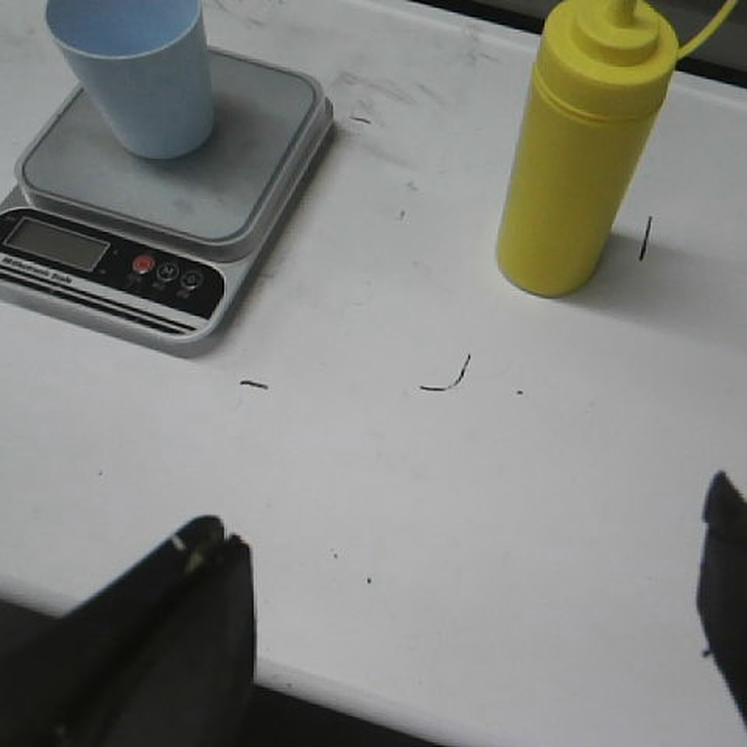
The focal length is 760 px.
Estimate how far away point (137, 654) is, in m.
0.08
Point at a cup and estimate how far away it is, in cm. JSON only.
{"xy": [140, 58], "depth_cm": 37.2}
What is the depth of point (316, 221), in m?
0.48
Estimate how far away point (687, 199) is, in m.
0.52
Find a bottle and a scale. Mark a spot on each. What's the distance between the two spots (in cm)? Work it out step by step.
Bottle: pixel (607, 53), depth: about 32.5 cm
Scale: pixel (109, 240), depth: about 43.6 cm
Difference in the image plane: about 26.7 cm
Depth difference = 43.6 - 32.5 = 11.1 cm
Straight-line distance = sqrt(difference in the image plane^2 + depth difference^2) = sqrt(26.7^2 + 11.1^2) = 28.9 cm
